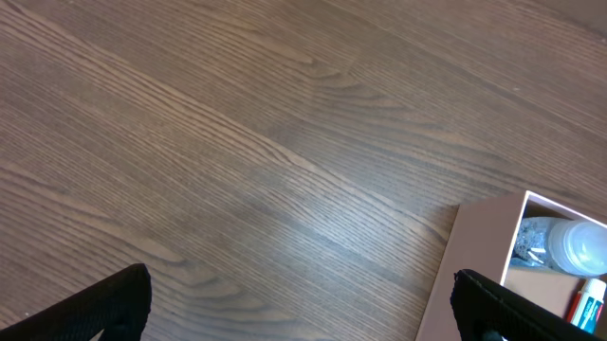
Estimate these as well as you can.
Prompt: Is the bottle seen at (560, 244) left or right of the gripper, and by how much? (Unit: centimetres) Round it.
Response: right 20

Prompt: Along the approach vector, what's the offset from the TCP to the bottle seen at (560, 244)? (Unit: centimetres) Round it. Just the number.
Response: 12

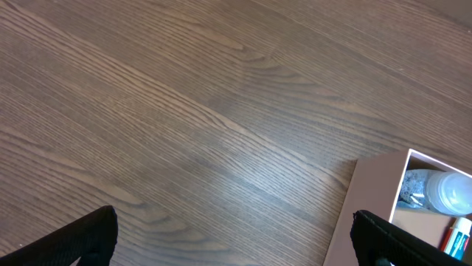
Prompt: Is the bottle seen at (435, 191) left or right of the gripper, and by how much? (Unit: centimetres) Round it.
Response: right 20

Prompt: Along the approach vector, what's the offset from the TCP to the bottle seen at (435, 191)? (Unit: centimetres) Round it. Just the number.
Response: 12

